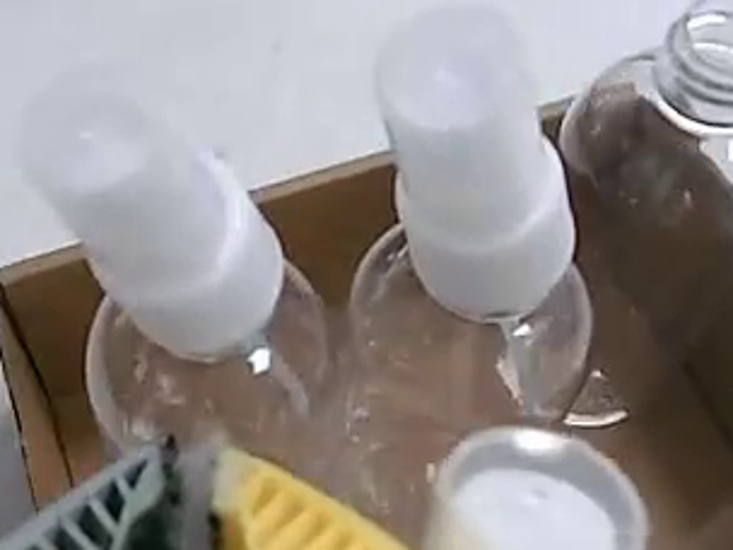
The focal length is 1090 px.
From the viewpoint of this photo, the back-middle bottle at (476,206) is 13.6 centimetres away.
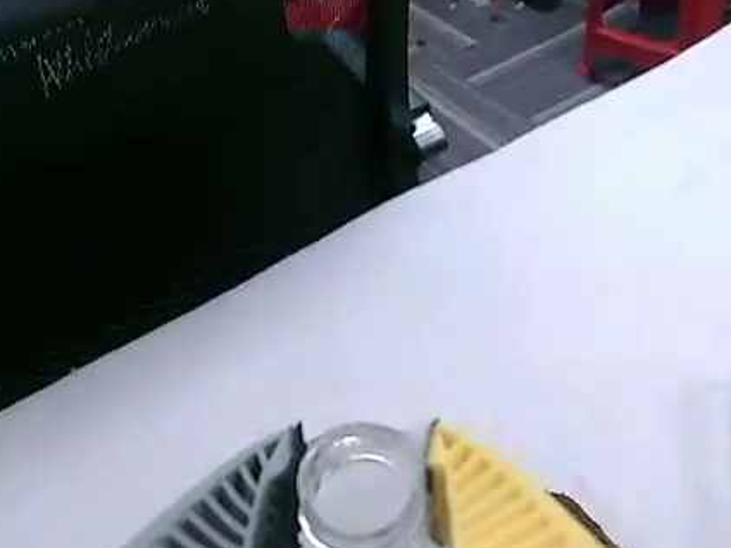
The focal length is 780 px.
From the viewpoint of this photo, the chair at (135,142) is 50.9 centimetres away.
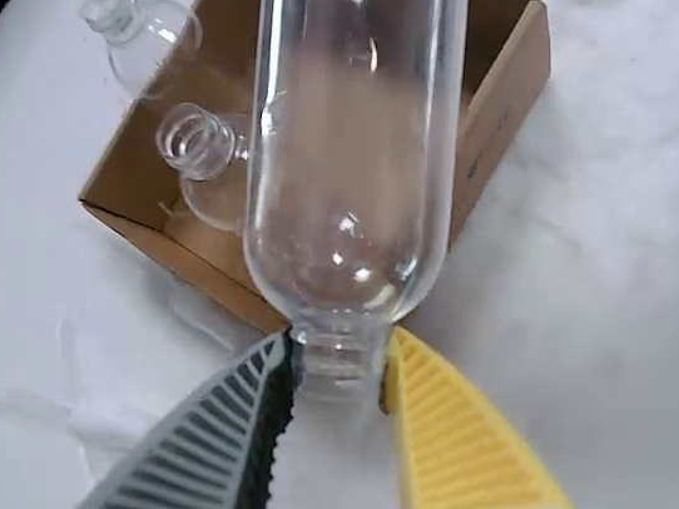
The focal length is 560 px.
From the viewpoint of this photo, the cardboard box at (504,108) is 21.6 centimetres away.
